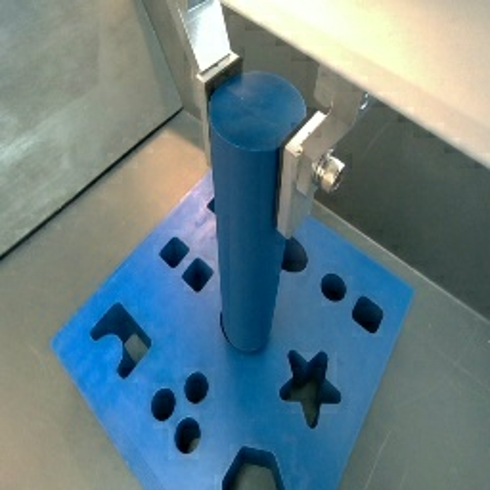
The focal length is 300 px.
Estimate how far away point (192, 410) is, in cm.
22.0
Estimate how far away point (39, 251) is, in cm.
35.9
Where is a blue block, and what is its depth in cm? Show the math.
Location: (148, 353)
Opposite edges: (93, 295), (366, 411)
Span in pixels = sqrt((366 - 93)^2 + (411 - 295)^2) = 297 px
Physical span: about 23.7 cm
Distance from the camera = focal length * physical span / span in pixels = 300 * 23.7 / 297 = 23.9 cm
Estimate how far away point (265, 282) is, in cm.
16.4
